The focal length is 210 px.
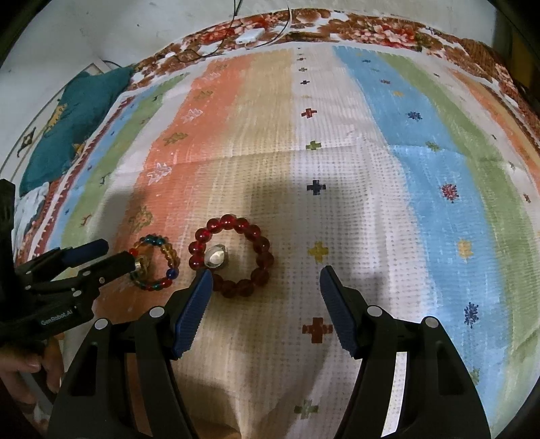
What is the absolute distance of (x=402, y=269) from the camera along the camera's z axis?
127 mm

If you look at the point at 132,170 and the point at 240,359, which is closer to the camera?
the point at 240,359

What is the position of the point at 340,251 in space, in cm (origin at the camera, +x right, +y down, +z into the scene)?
(5.3, 2.2, 14.6)

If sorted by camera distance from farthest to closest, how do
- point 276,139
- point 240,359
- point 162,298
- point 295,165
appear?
point 276,139, point 295,165, point 162,298, point 240,359

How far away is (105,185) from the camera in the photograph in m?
0.259

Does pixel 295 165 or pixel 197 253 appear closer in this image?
pixel 197 253

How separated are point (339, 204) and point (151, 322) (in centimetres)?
15.3

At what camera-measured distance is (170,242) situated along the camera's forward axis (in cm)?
18.2

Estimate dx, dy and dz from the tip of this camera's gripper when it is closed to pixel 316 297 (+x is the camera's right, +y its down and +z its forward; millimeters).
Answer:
(32, 16, 5)

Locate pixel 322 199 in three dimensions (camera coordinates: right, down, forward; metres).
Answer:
(0.045, -0.019, 0.169)

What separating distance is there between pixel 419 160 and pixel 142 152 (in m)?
0.374

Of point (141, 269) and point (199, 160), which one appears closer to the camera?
point (141, 269)

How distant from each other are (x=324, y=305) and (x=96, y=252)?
0.224 meters

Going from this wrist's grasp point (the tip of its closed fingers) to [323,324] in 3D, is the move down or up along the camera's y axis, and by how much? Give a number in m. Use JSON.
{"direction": "down", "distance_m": 0.032}

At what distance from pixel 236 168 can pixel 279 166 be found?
0.149 feet

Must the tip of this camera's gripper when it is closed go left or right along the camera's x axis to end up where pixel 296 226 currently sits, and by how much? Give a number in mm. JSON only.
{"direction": "right", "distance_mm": 21}

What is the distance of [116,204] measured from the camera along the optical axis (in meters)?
0.229

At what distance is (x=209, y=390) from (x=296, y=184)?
18.6 cm

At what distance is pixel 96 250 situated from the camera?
0.529 feet

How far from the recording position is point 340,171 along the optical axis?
0.587 feet

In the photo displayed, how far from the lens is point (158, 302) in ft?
0.506

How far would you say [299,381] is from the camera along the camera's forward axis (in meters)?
0.106

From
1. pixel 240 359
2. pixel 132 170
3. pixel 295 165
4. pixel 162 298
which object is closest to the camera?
pixel 240 359

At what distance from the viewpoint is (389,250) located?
0.448 ft

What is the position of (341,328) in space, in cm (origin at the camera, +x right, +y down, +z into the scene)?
(3.1, 4.6, 7.8)

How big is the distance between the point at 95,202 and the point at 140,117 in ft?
0.768

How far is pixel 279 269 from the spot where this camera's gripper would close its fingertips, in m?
0.022
